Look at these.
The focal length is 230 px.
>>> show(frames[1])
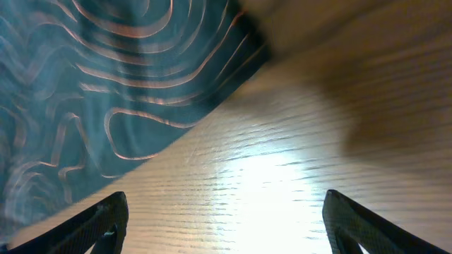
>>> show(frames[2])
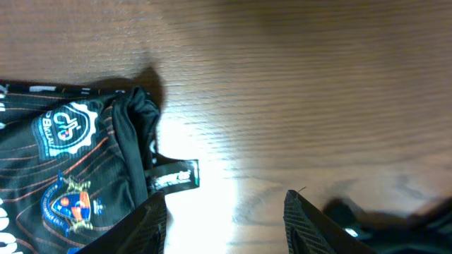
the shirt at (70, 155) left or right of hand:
left
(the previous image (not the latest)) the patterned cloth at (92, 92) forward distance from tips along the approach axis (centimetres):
10.2
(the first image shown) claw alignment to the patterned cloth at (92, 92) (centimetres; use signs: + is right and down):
(-10.4, -2.1)
